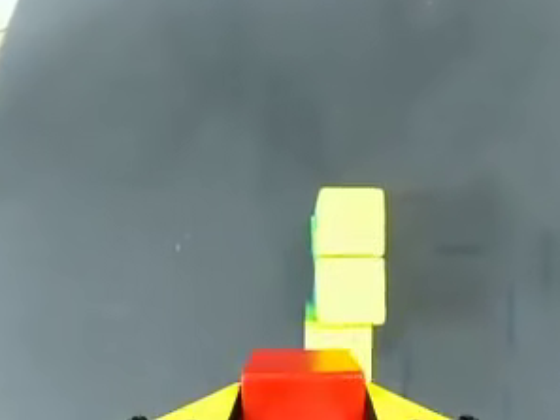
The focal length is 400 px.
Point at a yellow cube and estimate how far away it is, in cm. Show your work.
Position in the image: (349, 211)
Edges: (313, 222), (383, 222)
Span in pixels = 383 - 313 = 70 px
Physical span: about 3.2 cm
Distance = focal length * physical span / span in pixels = 400 * 3.2 / 70 = 18.3 cm
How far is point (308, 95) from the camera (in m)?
0.27
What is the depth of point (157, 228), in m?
0.26
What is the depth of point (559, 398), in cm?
26.3
